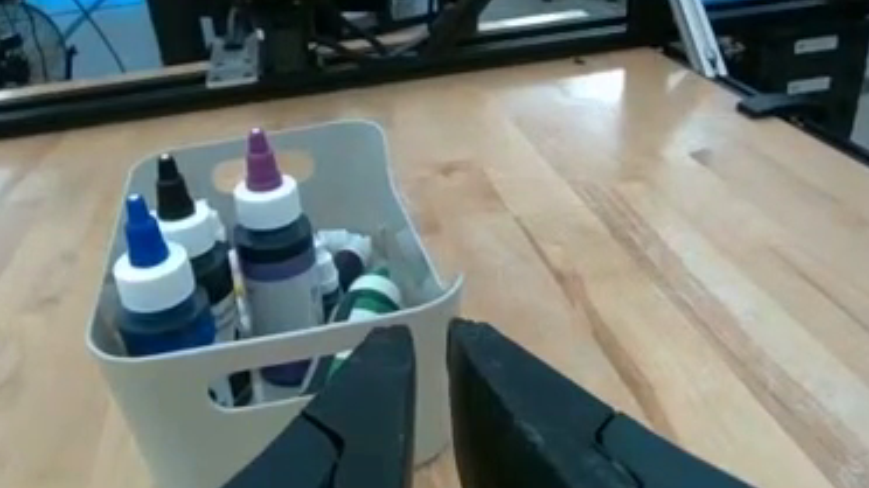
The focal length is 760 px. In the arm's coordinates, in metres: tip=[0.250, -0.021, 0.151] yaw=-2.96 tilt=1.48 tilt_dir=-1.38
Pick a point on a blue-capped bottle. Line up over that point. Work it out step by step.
Blue-capped bottle: at (167, 321)
Going straight down, the gripper lands: below the picture
Error right in the picture ≈ -0.085 m
Error up in the picture ≈ 0.136 m
Picture right, in the arm's axes = (cos(yaw), sin(yaw)) = (cos(-2.96), sin(-2.96)) = (-0.984, -0.181)
Picture up, in the arm's axes = (-sin(yaw), cos(yaw)) = (0.181, -0.984)
Move = error right · picture right + error up · picture up = -0.085 · (-0.984, -0.181) + 0.136 · (0.181, -0.984) = (0.108, -0.118) m
New position = tip + move = (0.250, -0.021) + (0.108, -0.118) = (0.358, -0.139) m
Distance to move = √(0.108² + (-0.118)²) = 0.160 m
Lined up to begin with (within 0.02 m)? 0.160 ≥ 0.02, so no
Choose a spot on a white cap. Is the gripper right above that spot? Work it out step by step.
White cap: at (269, 208)
Going straight down, the gripper lands: below the picture
Error right in the picture ≈ -0.053 m
Error up in the picture ≈ 0.196 m
Picture right, in the arm's axes = (cos(yaw), sin(yaw)) = (cos(-2.96), sin(-2.96)) = (-0.984, -0.181)
Picture up, in the arm's axes = (-sin(yaw), cos(yaw)) = (0.181, -0.984)
Move = error right · picture right + error up · picture up = -0.053 · (-0.984, -0.181) + 0.196 · (0.181, -0.984) = (0.088, -0.183) m
New position = tip + move = (0.250, -0.021) + (0.088, -0.183) = (0.338, -0.204) m
Distance to move = √(0.088² + (-0.183)²) = 0.203 m
Lined up (within 0.02 m)? 0.203 ≥ 0.02, so no
